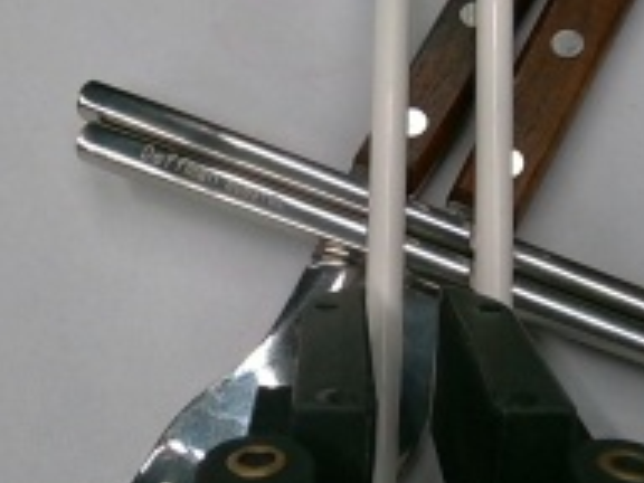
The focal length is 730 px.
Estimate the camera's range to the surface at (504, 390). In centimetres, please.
7.1 cm
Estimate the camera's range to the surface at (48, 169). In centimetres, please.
14.5 cm
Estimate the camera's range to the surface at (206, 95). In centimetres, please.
15.0 cm
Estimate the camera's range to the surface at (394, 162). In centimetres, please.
11.9 cm
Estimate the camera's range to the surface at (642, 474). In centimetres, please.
6.4 cm
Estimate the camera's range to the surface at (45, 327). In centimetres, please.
13.2 cm
